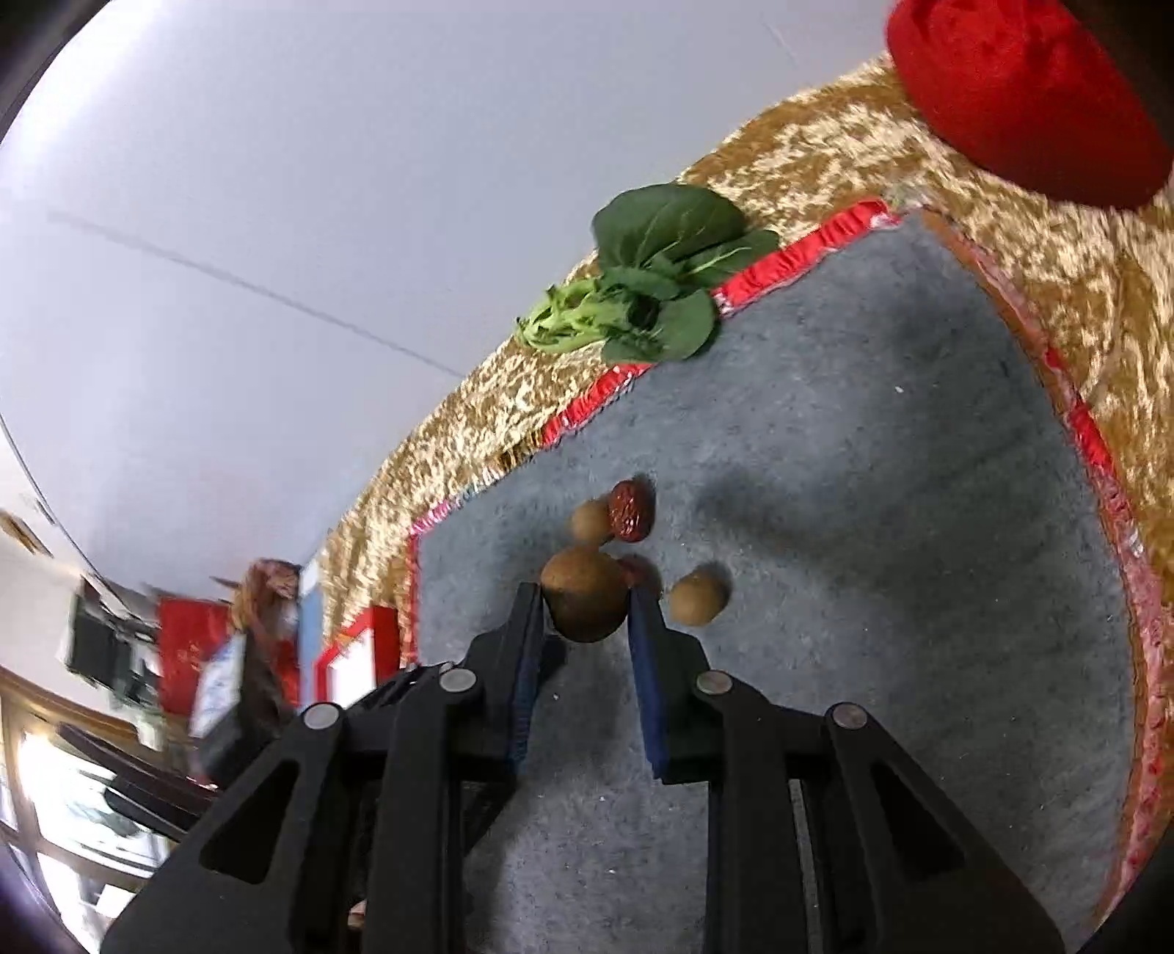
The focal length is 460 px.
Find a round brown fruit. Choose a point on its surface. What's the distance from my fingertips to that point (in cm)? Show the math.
Where the fingertips would meet: at (586, 610), depth ≈ 12.9 cm
Round brown fruit: at (585, 588), depth ≈ 10.6 cm
Forward = object depth - fingertip depth = 10.6 - 12.9 = -2.3 cm
Right of the fingertips ≈ 0.0 cm
Down from the fingertips ≈ -1.2 cm
Total distance = √(forward² + right² + down²) = √((-2.3)² + 0.0² + (-1.2)²) = 2.6 cm
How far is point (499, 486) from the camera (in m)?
0.292
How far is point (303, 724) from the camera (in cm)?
6.0
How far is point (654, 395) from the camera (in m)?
0.211
